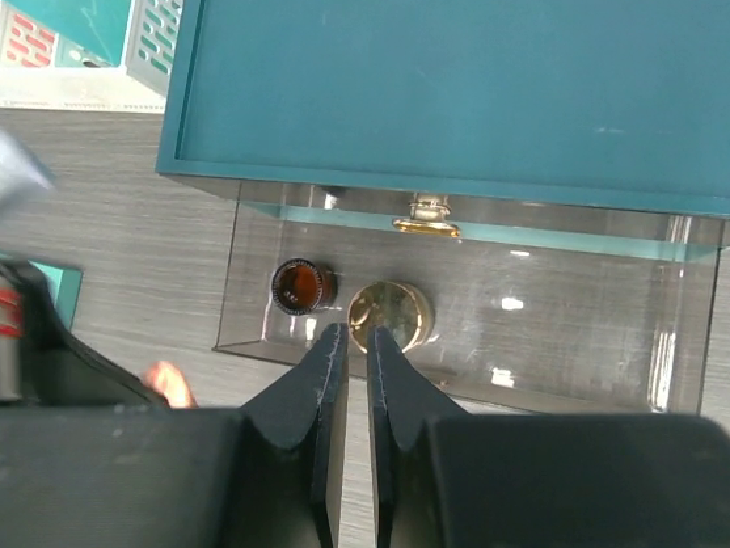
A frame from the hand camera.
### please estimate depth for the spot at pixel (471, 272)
around 40.7 centimetres

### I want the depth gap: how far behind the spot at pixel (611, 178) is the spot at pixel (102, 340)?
around 28.1 centimetres

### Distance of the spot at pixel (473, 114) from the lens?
around 25.8 centimetres

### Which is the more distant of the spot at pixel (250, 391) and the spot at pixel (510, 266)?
the spot at pixel (250, 391)

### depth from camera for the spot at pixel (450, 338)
around 40.8 centimetres

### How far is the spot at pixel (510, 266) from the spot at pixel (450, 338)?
around 7.3 centimetres

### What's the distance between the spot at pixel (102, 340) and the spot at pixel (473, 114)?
around 43.7 centimetres

